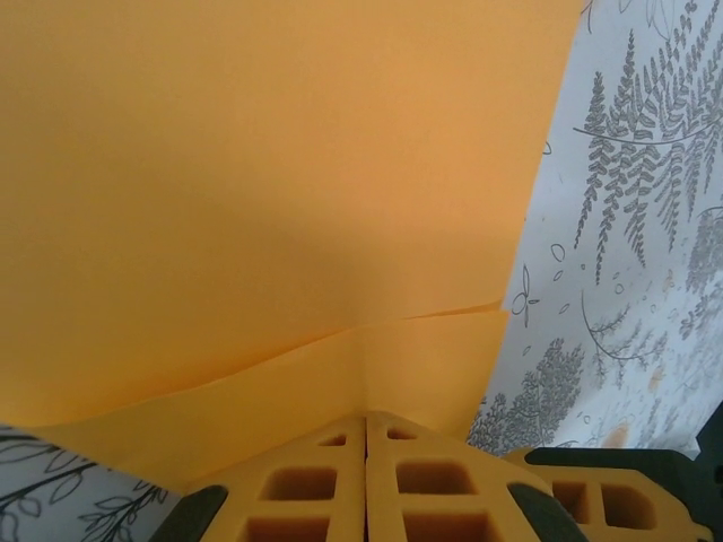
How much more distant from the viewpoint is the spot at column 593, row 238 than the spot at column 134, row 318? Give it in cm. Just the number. 8.5
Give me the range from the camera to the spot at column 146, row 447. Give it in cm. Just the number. 6.3
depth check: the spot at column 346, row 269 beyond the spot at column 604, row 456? no
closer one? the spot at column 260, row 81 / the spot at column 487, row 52 spot at column 260, row 81
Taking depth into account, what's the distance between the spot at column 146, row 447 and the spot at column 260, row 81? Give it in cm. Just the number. 5.4
